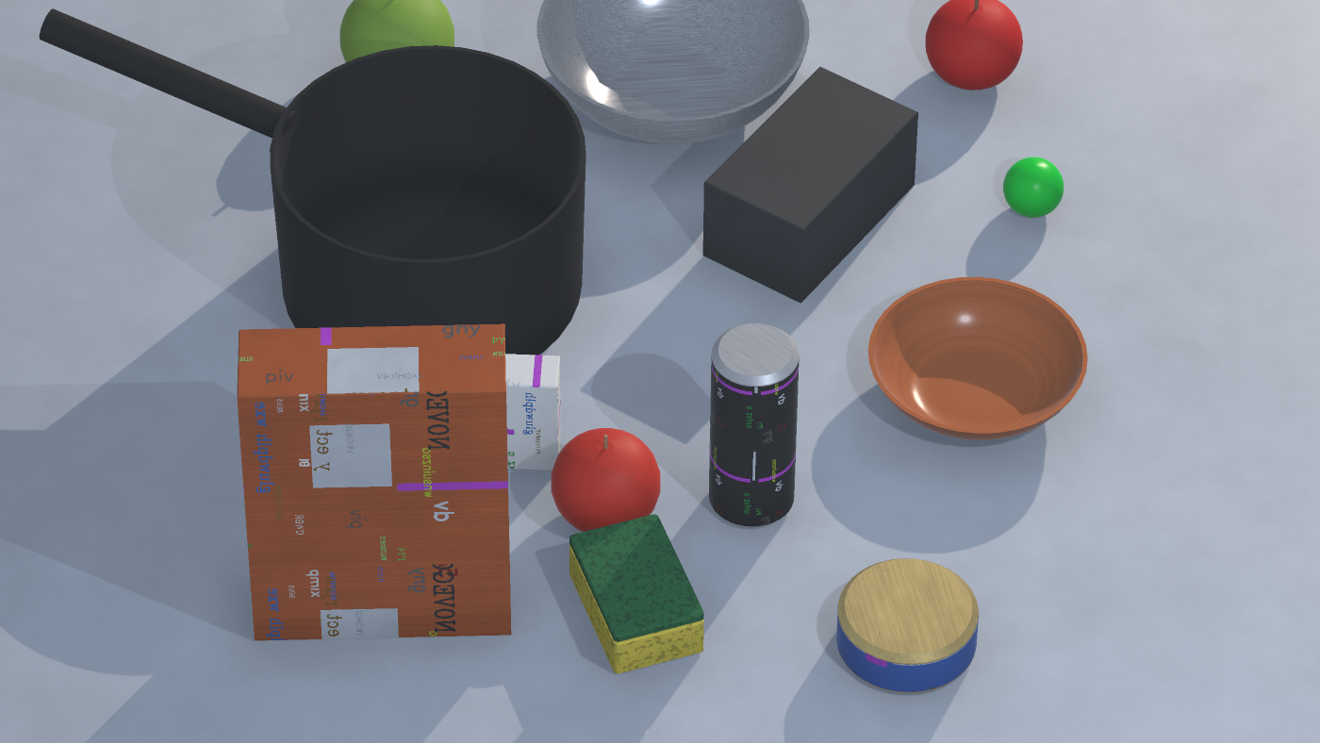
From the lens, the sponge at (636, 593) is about 3.25 metres away.
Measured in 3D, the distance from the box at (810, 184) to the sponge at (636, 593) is 0.34 metres.
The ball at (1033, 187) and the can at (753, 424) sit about 0.34 metres from each other.
